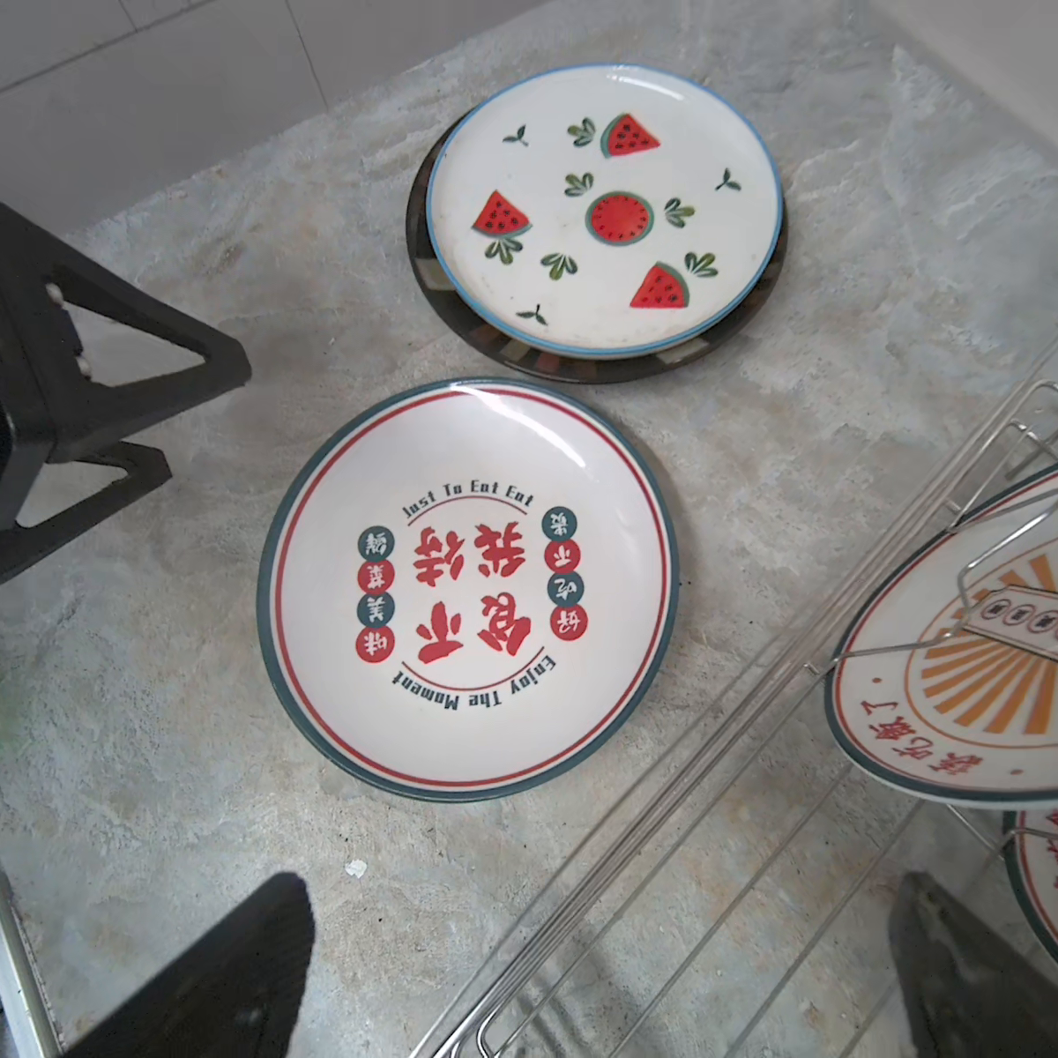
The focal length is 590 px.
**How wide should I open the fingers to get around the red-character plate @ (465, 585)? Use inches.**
I'd say 7.7 in.

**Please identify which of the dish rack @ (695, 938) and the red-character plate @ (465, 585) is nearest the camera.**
The dish rack is closer to the camera.

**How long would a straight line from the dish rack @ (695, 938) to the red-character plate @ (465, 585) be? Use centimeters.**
It's about 18.2 cm.

